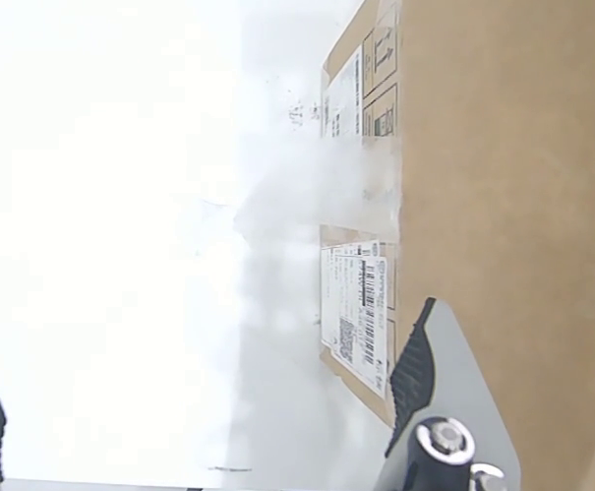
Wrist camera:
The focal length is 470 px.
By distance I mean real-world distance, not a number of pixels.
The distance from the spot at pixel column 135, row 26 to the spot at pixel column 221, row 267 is 20.6 centimetres.
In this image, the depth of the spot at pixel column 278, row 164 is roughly 39.1 centimetres.
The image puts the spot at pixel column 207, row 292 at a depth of 38.1 centimetres.
